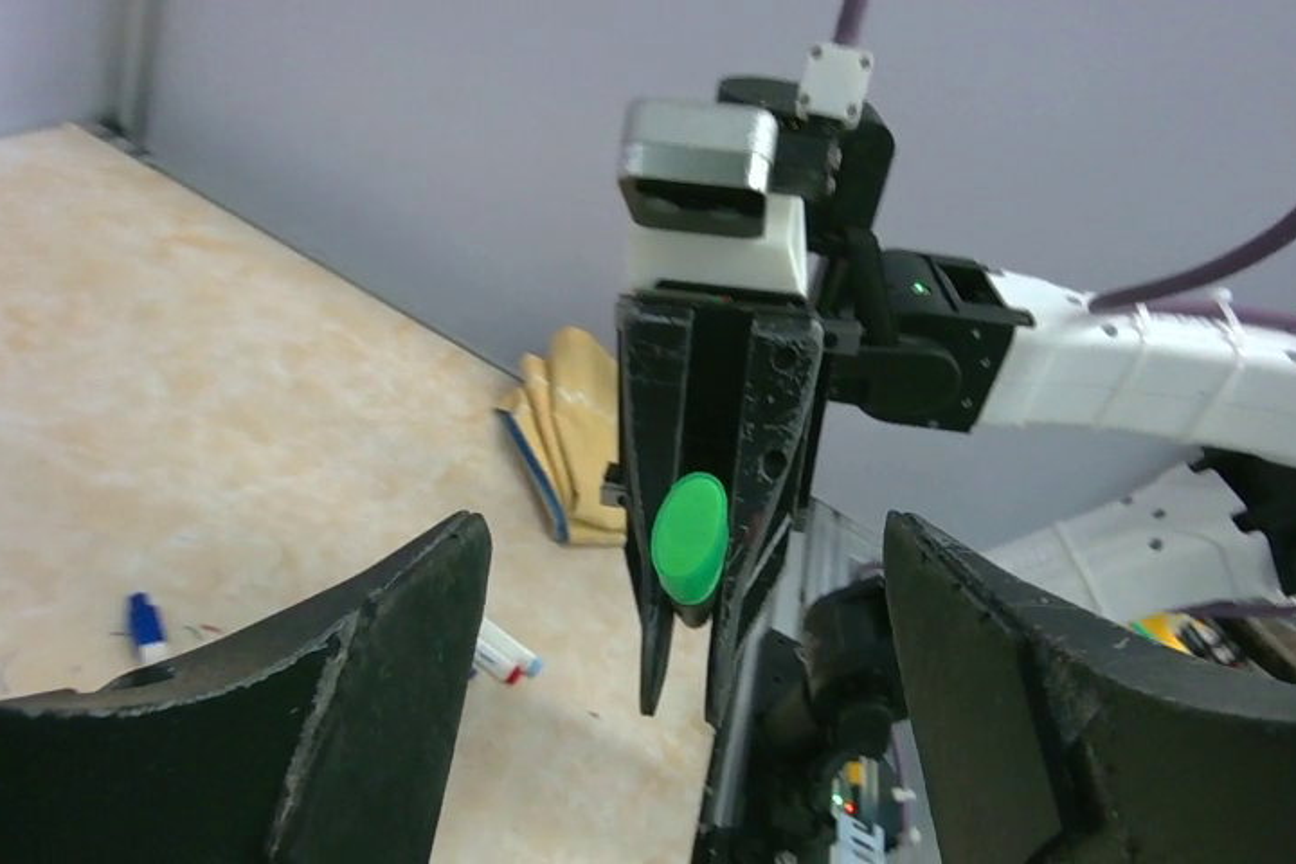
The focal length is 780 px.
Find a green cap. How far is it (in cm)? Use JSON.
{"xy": [690, 537], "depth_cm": 18.1}
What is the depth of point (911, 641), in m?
0.127
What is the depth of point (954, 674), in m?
0.106
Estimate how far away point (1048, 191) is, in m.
0.621
